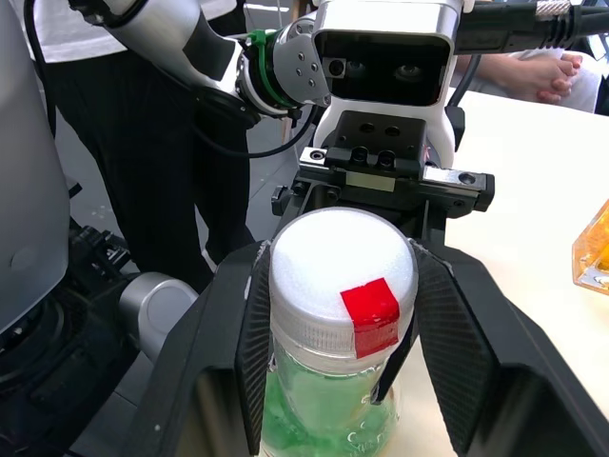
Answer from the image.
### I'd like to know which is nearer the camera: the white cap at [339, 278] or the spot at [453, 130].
The white cap at [339, 278]

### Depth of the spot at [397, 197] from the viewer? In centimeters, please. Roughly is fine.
14 cm

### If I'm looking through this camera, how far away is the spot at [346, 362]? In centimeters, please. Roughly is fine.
9 cm

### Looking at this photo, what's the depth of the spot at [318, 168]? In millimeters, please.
145 mm

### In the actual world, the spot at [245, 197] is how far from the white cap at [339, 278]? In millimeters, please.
812 mm

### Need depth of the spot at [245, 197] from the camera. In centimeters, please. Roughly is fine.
88 cm

